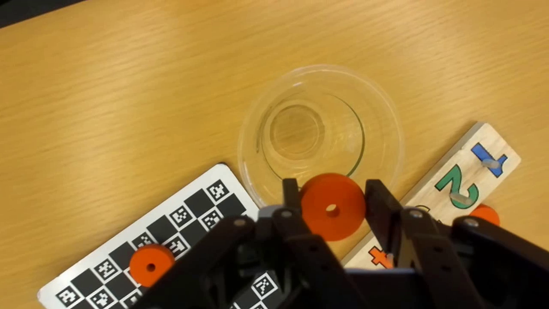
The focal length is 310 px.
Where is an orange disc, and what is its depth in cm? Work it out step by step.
Pixel: (151, 262)
Opposite edges: (133, 278), (164, 247)
Apparent size = sqrt((164 - 133)^2 + (278 - 247)^2) = 44 px
Real size ≈ 3.7 cm
Distance = focal length * real size / apparent size = 310 * 3.7 / 44 = 26.1 cm
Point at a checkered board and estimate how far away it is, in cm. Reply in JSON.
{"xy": [96, 286], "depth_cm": 27.7}
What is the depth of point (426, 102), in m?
0.285
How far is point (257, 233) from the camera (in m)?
0.121
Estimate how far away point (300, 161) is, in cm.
28.6
